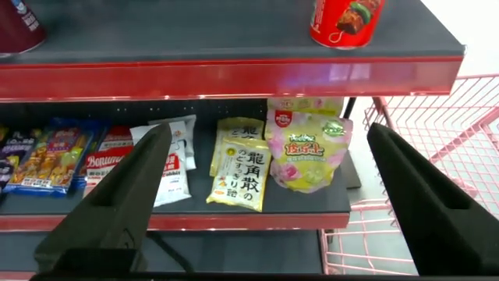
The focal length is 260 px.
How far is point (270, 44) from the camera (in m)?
0.27
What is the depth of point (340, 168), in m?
0.66
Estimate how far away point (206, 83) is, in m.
0.28
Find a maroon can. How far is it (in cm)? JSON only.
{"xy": [21, 30], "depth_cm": 27.1}
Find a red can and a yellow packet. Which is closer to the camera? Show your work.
Red can: pixel (344, 23), depth ≈ 24.2 cm
Yellow packet: pixel (238, 188), depth ≈ 60.5 cm
Compare the depths: 24.2 < 60.5
Closer to the camera: red can
